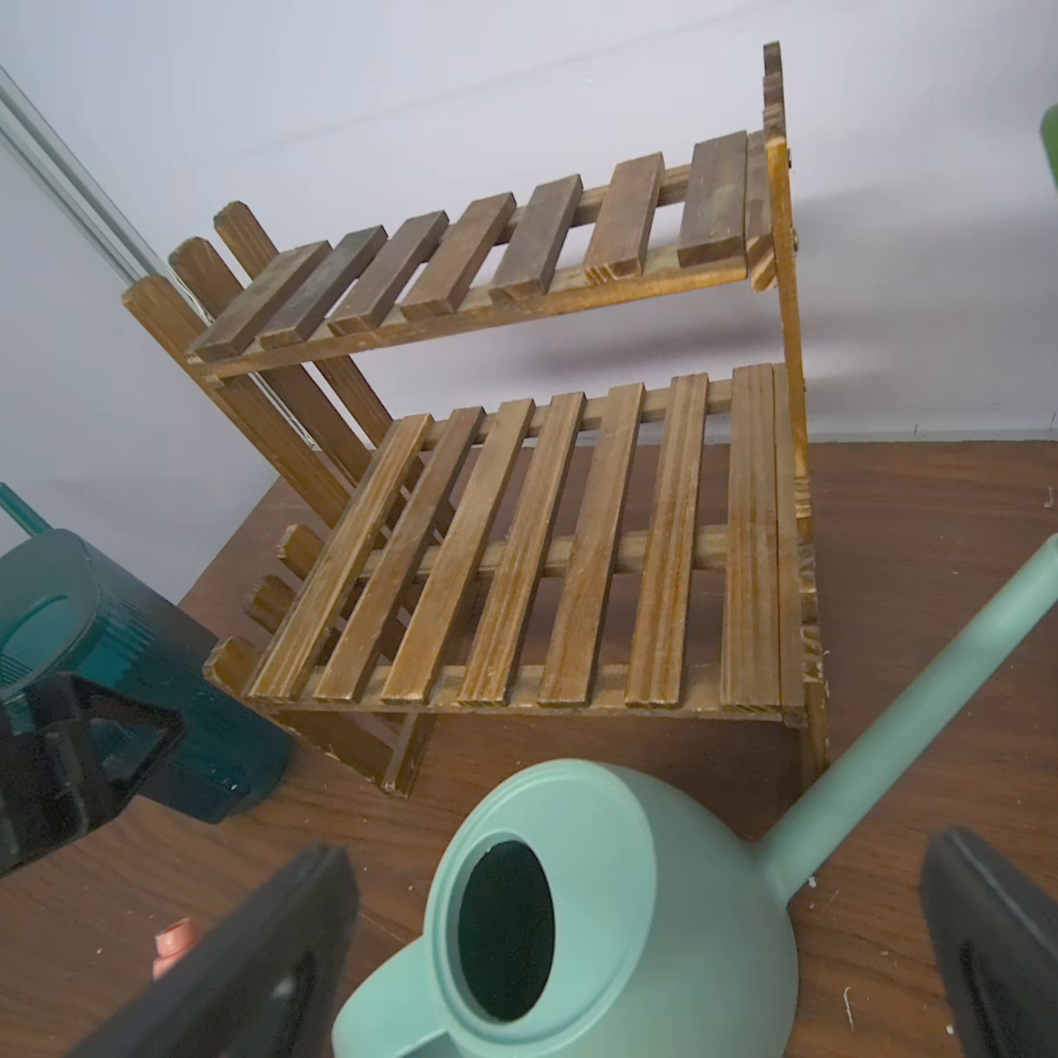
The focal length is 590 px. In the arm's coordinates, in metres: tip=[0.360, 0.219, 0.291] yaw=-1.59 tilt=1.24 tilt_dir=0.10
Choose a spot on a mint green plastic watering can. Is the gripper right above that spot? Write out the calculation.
Mint green plastic watering can: pixel (605, 938)
Where the gripper would land: (781, 1034)
Gap right in the picture ≈ -0.037 m
Gap up in the picture ≈ 0.012 m
Picture right, in the arm's axes = (cos(yaw), sin(yaw)) = (cos(-1.59), sin(-1.59)) = (-0.019, -1.000)
Picture up, in the arm's axes = (-sin(yaw), cos(yaw)) = (1.000, -0.019)
Move = gap right × picture right + gap up × picture up = -0.037 × (-0.019, -1.000) + 0.012 × (1.000, -0.019) = (0.013, 0.037) m
Target = tip + move = (0.360, 0.219) + (0.013, 0.037) = (0.373, 0.256) m
Distance to move = √(0.013² + 0.037²) = 0.039 m
Lined up (within 0.02 m)? 0.039 ≥ 0.02, so no
